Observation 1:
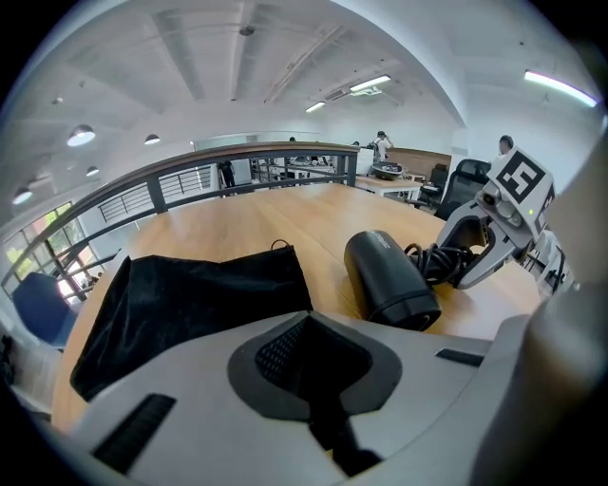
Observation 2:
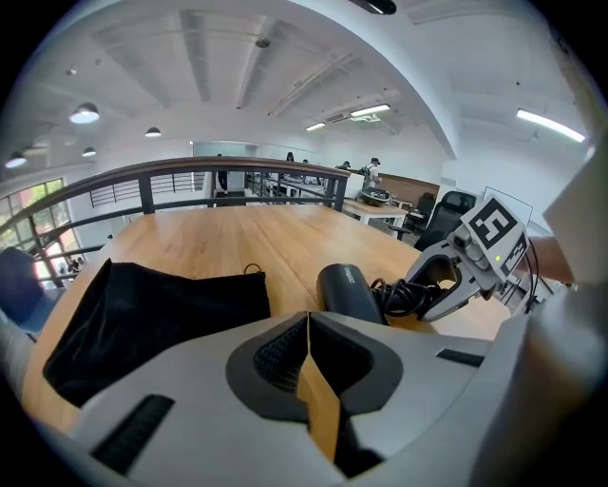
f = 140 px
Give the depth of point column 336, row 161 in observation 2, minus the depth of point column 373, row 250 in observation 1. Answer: 497.8 cm
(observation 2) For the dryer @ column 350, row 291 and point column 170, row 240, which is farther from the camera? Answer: Point column 170, row 240
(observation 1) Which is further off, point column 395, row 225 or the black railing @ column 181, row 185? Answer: The black railing @ column 181, row 185
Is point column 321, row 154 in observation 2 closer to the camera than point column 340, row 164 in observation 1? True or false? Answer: False
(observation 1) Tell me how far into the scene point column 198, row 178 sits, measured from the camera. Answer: Approximately 436.2 cm
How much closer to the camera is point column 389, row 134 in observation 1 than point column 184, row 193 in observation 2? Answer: 86.4 cm
